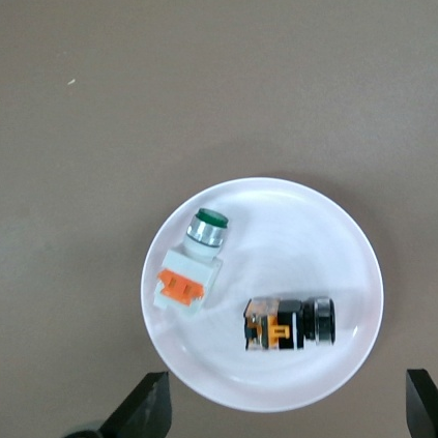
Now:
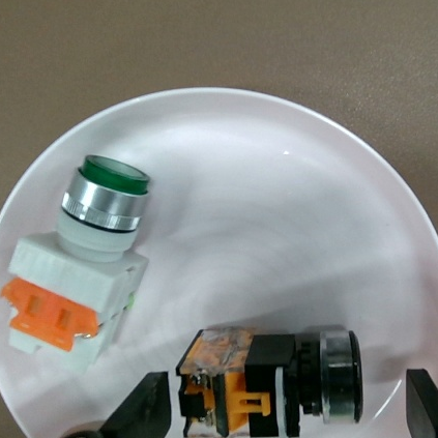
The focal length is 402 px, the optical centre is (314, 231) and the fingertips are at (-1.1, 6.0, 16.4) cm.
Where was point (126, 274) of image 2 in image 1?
[216, 268]
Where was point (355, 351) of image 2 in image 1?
[332, 308]
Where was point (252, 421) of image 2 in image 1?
[280, 341]
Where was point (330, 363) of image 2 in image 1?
[319, 315]
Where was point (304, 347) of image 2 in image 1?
[306, 306]
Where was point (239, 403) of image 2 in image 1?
[274, 331]
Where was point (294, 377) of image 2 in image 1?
[301, 318]
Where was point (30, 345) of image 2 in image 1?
[165, 304]
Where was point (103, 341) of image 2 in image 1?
[203, 302]
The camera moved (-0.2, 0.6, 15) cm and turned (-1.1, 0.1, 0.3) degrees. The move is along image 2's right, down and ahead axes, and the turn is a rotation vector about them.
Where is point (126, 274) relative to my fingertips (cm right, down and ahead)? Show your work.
Match in image 1: (216, 268)
Lens distortion: small
Corrected for the turn = (216, 268) rotated by (1.1, -0.1, -0.3) degrees = (216, 261)
Disparity in x = 216 - 126 = 90 px
Pixels from centre = 216 - 314 = -98 px
Depth = (focal length * move right - pixels from centre * move ahead) / disparity = (402 * (-0.2) - (-98) * 15) / 90 = (-80.4 - (-1470)) / 90 = 1389.6 / 90 = 15.4 cm
Right of the camera = (x - centre x) * depth / focal length = (126 - 314) * 15.4 / 402 = -7.2 cm
Down from the camera = (y - centre y) * depth / focal length = (274 - 231) * 15.4 / 402 = 1.6 cm
From the fingertips = (right, down, depth) - fingertips = (-7.2, 1.6, 15.4) - (-1.1, 6.0, 16.4) = (-6.1, -4.4, -1.0) cm
Would closing now pinch that exact spot? no
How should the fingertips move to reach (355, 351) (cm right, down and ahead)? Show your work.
Match in image 1: (332, 308)
Lens distortion: small
Corrected for the turn = (332, 308) rotated by (1.1, -0.1, -0.3) degrees = (332, 300)
Disparity in y = 300 - 351 = -51 px
Pixels from centre = 300 - 231 = 69 px
Depth = (focal length * move down - pixels from centre * move ahead) / disparity = (402 * 0.6 - 69 * 15) / (-51) = (241.2 - 1035) / (-51) = -793.8 / (-51) = 15.6 cm
Right of the camera = (x - centre x) * depth / focal length = (355 - 314) * 15.6 / 402 = 1.6 cm
Down from the camera = (y - centre y) * depth / focal length = (351 - 231) * 15.6 / 402 = 4.7 cm
From the fingertips = (right, down, depth) - fingertips = (1.6, 4.7, 15.6) - (-1.1, 6.0, 16.4) = (2.7, -1.3, -0.8) cm
Would closing now pinch that exact spot? maybe
